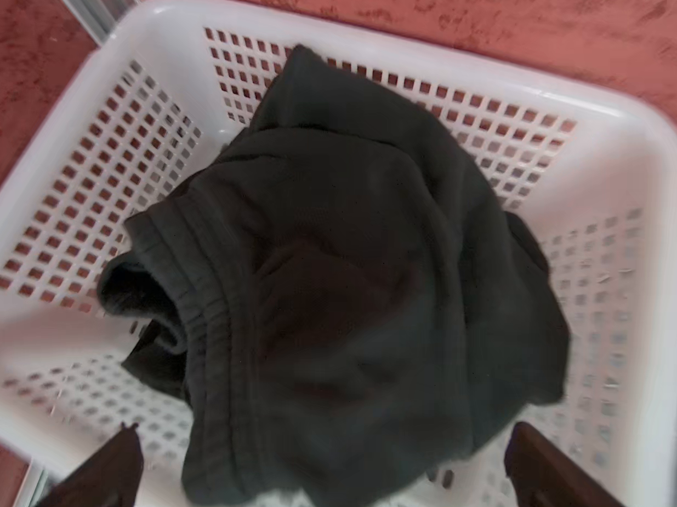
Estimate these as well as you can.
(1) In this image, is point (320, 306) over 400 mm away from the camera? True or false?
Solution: False.
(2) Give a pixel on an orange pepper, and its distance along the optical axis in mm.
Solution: No orange pepper in this image.
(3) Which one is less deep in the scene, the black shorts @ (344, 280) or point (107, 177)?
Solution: The black shorts @ (344, 280).
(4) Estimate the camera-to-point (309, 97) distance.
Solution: 227 mm.
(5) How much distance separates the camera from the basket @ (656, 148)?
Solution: 193 mm.
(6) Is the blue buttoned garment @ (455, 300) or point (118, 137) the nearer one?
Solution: Not found.
